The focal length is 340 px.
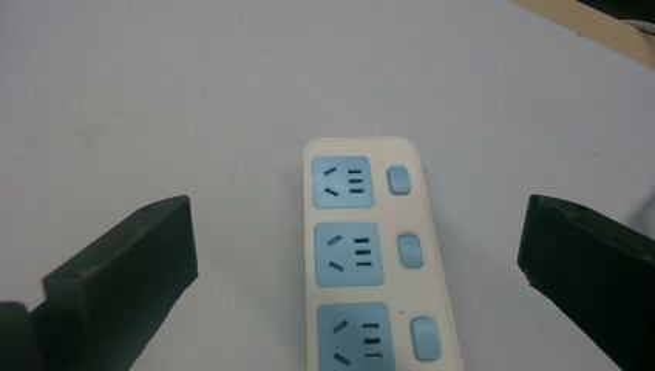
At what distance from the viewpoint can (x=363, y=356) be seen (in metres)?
0.152

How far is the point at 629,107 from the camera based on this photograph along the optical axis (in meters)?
0.274

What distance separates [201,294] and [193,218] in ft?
0.158

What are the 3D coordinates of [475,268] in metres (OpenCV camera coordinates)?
(0.091, 0.051, 0.205)

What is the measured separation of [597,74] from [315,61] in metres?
0.246

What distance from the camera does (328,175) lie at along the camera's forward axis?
197 mm

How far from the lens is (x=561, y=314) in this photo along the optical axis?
0.193m

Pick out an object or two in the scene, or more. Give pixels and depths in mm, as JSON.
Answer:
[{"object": "power strip", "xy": [371, 255], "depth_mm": 175}]

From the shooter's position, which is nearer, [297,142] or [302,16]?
[297,142]

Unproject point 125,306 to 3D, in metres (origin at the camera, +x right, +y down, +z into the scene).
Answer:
(-0.039, 0.024, 0.065)

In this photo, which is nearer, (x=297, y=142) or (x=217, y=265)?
(x=217, y=265)

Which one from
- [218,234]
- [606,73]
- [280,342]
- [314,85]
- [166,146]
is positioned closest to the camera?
[280,342]

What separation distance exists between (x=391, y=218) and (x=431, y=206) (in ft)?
0.167

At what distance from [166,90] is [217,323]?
0.181 metres

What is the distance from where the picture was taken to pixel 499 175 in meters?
0.237

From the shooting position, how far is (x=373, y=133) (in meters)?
0.250

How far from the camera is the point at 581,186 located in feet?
0.773

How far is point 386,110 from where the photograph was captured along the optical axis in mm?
262
